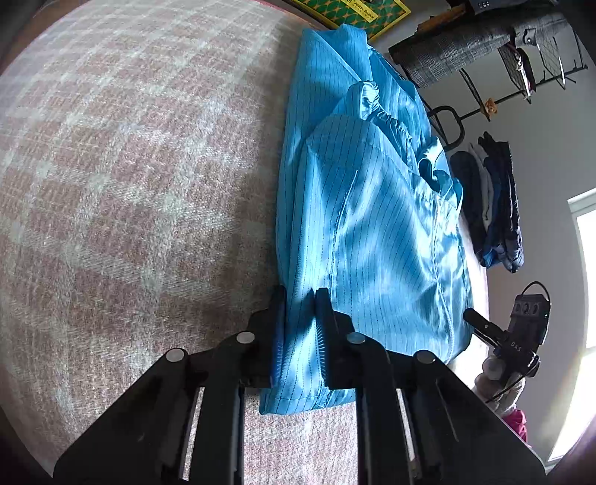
The spot at pixel x=199, y=257 and the spot at pixel x=495, y=216: which of them is farther from the lens? Tell me briefly.
Answer: the spot at pixel x=495, y=216
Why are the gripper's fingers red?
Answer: They aren't red; they're black.
Is the point at x=376, y=223 further back in the scene than the pink-and-white checked blanket at x=130, y=186?
Answer: Yes.
What distance is the spot at pixel x=354, y=135 from the camera at? Tell me briefly.
Answer: 13.8 cm or so.
What's the z-distance of the spot at pixel x=487, y=265 from the camera? Answer in a sentence.
Answer: It's about 48.7 cm away.
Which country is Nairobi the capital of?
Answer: Kenya.
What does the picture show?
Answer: A black two-fingered gripper is at a shiny blue striped garment lying on a checked cloth, with another gripper, a window and a wall rack of clothes to the right.
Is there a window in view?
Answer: Yes, there's a bright window at the right edge.
